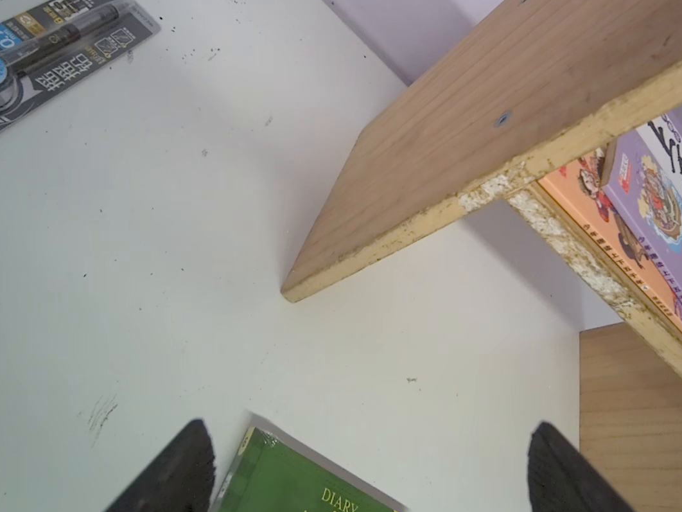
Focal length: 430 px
Prompt: Would at least one of these be false in the camera view: 'the purple book near 678,209 is left of the gripper', 'the gripper is right of the purple book near 678,209'?
Response: yes

Prompt: Which direction, right or left, is a sideways-moving arm going if it passes over the orange book near 575,182 before the purple book near 678,209?
Response: right

